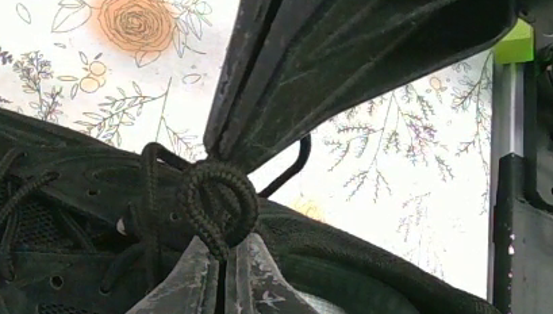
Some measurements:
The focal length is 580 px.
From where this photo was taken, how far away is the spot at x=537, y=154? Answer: Its depth is about 383 mm.
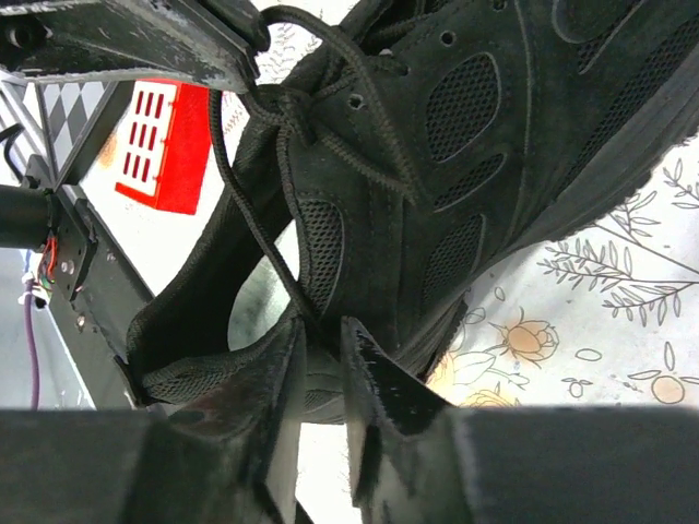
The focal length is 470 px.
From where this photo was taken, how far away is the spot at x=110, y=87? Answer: Its depth is about 382 mm.
